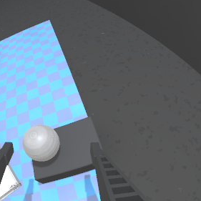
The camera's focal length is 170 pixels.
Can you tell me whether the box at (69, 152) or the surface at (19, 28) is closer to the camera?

box at (69, 152)

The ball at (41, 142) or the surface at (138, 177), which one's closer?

ball at (41, 142)

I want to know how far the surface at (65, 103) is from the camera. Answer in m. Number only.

0.213

